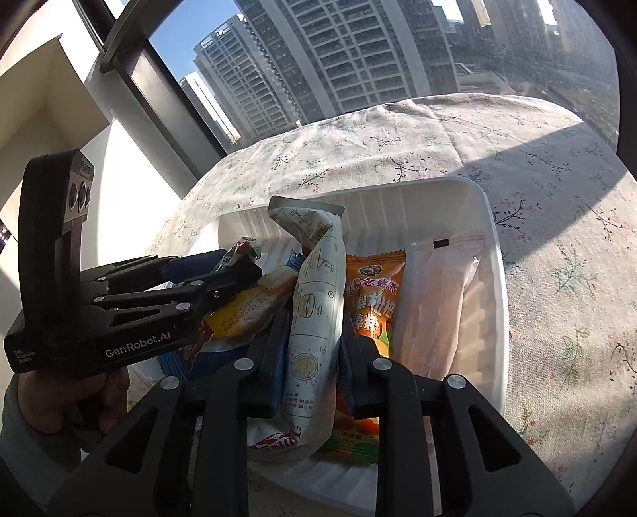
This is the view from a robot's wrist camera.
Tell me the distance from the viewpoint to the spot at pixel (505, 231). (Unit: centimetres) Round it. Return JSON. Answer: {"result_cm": 13}
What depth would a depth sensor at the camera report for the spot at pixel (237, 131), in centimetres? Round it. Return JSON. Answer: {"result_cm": 57}
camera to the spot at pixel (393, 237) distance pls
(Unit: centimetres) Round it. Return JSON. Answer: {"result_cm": 18}
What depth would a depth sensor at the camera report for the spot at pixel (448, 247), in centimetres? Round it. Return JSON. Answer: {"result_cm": 12}
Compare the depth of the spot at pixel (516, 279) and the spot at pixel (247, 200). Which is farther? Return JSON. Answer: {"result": "spot at pixel (247, 200)"}
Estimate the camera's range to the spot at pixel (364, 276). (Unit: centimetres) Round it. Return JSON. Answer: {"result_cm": 13}
